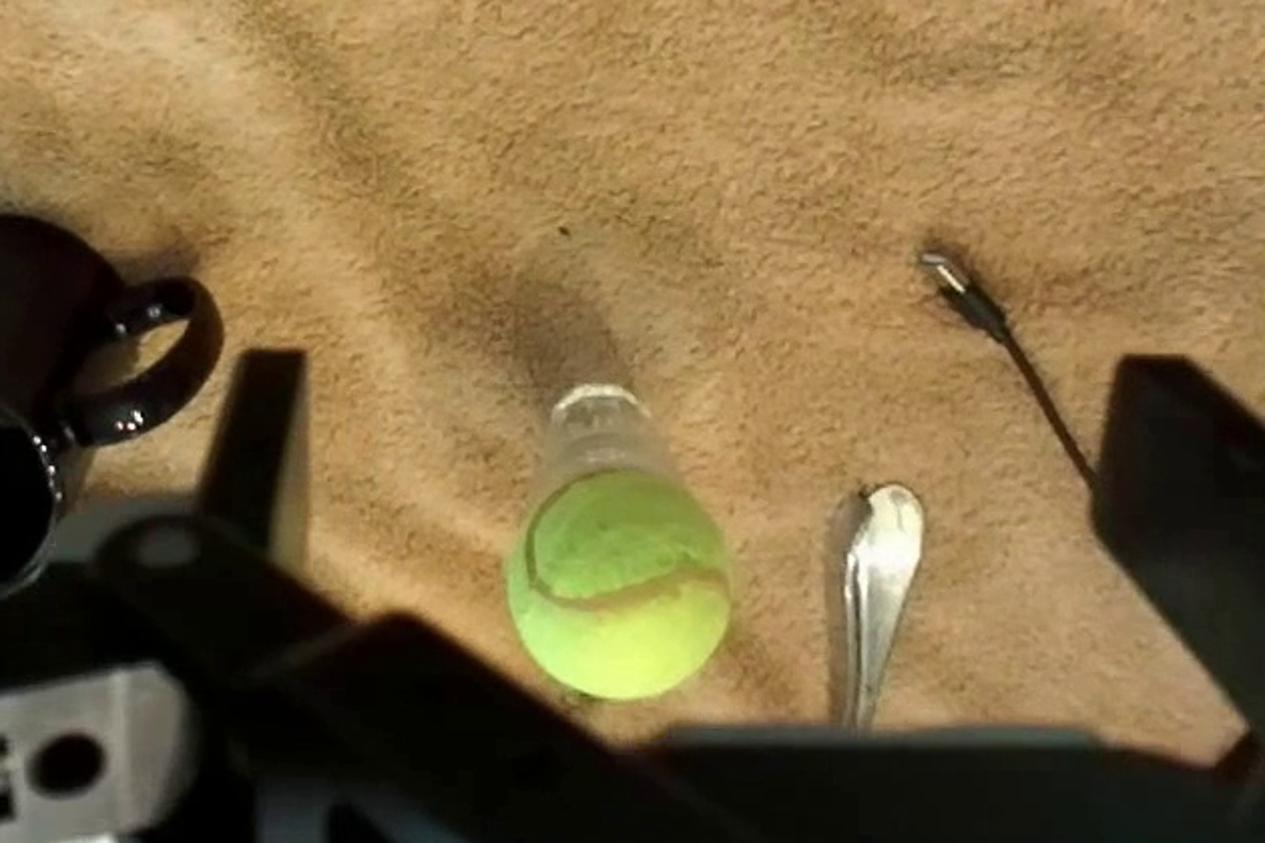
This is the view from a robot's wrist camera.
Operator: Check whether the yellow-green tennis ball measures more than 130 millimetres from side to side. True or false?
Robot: False
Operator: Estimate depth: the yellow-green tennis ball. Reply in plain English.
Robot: In camera coordinates, the yellow-green tennis ball has a depth of 398 millimetres.
